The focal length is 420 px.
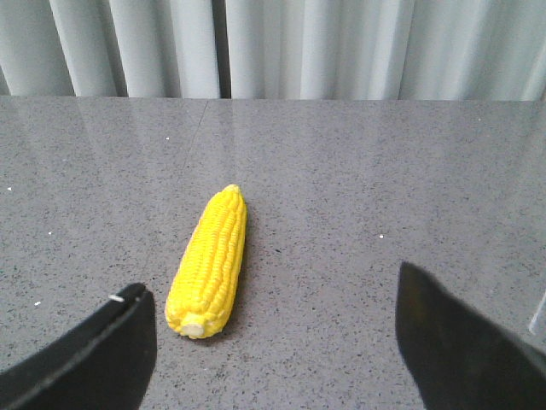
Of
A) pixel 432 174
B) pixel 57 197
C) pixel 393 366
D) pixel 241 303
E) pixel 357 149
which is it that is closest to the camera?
pixel 393 366

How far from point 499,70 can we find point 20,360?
29.07 inches

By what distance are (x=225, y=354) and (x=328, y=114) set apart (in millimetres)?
431

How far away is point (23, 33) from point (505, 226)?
72.6 cm

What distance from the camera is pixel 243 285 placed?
1.220 feet

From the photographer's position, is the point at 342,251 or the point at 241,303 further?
the point at 342,251

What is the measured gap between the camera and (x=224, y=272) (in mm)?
328

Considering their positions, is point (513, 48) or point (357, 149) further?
point (513, 48)

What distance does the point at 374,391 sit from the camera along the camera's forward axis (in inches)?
11.57

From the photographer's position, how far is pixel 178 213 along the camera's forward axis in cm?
45.4

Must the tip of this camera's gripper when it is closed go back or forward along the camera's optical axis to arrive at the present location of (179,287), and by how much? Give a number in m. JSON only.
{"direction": "forward", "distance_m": 0.197}

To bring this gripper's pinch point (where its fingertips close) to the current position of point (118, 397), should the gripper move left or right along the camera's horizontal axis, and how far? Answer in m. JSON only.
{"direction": "left", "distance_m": 0.036}

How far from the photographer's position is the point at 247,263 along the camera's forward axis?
393 millimetres

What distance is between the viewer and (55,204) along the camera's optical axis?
46.6 cm

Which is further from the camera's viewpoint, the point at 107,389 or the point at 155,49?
the point at 155,49

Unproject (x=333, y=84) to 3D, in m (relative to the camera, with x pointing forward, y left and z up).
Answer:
(0.701, -0.105, 0.183)

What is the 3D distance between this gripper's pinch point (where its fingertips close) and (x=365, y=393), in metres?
0.215

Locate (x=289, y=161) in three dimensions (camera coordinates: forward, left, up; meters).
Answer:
(0.540, -0.025, 0.044)

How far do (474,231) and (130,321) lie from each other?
0.409m

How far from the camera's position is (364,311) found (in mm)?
349

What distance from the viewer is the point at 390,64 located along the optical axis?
2.164ft

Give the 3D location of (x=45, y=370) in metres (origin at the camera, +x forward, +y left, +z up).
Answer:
(0.074, 0.039, -0.030)

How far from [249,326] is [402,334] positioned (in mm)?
239

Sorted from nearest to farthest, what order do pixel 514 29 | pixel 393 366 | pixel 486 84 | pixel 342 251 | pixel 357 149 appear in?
pixel 393 366, pixel 342 251, pixel 357 149, pixel 514 29, pixel 486 84

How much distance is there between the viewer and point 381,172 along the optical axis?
0.517 m

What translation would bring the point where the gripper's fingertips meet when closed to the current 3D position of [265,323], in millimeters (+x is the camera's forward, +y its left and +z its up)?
(223, 7, -71)

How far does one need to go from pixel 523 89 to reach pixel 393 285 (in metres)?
0.501
